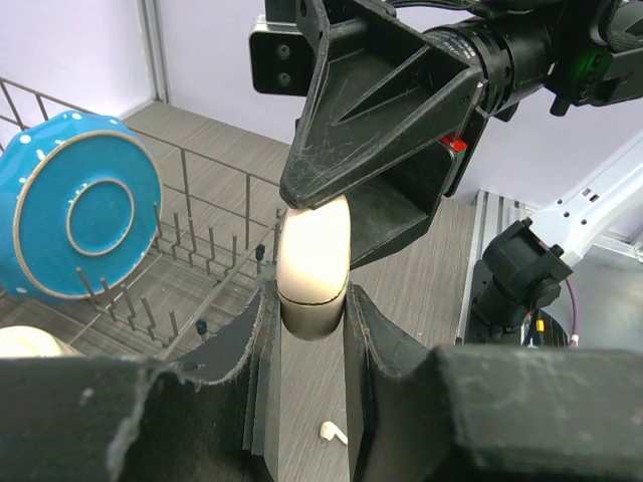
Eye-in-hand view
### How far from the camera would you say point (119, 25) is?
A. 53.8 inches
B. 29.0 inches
B

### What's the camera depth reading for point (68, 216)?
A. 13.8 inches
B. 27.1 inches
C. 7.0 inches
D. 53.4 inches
A

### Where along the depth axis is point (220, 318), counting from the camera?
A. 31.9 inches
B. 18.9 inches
B

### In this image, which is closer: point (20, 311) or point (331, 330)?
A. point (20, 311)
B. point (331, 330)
B

